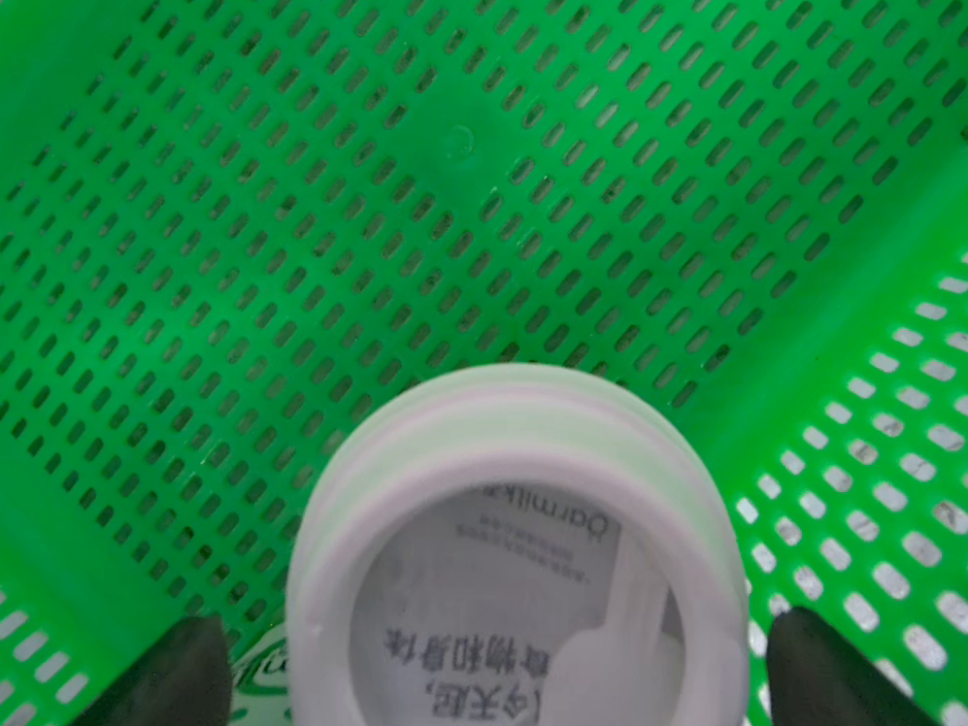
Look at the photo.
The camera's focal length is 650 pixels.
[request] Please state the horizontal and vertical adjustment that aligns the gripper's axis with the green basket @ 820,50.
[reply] It's 7.8 cm to the right and 6.2 cm up in the gripper's frame.
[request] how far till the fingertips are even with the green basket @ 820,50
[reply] Roughly 9.9 cm.
